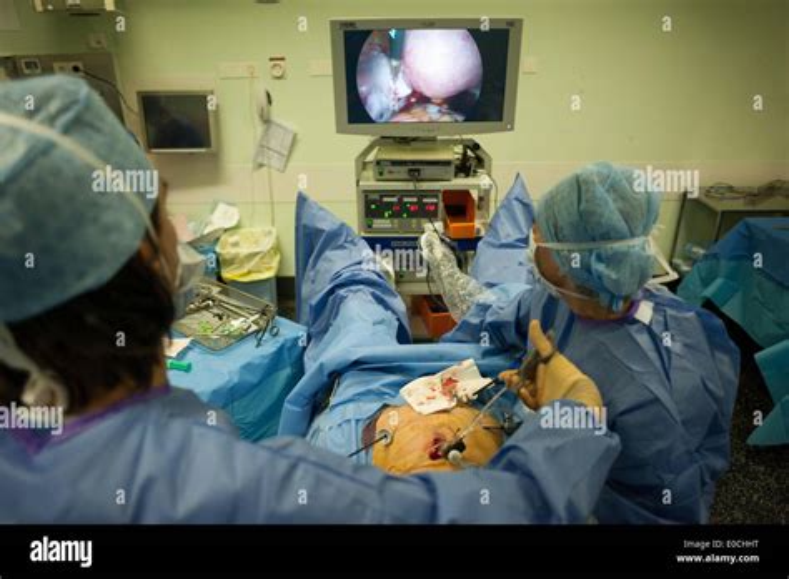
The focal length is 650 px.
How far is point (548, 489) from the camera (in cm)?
86.1
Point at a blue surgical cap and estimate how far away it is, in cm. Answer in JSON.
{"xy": [601, 222], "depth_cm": 107.5}
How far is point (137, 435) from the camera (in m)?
0.756
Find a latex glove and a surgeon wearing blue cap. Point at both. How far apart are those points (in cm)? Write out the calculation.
Latex glove: pixel (551, 376), depth ≈ 110.4 cm
Surgeon wearing blue cap: pixel (615, 333), depth ≈ 113.0 cm
Gap in the image plane ≈ 13.6 cm
Depth gap = 113.0 - 110.4 = 2.6 cm
Distance = √(gap in the image plane² + depth gap²) = √(13.6² + 2.6²) = 13.8 cm
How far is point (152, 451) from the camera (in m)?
0.752
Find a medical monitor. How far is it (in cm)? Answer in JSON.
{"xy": [425, 75], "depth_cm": 179.6}
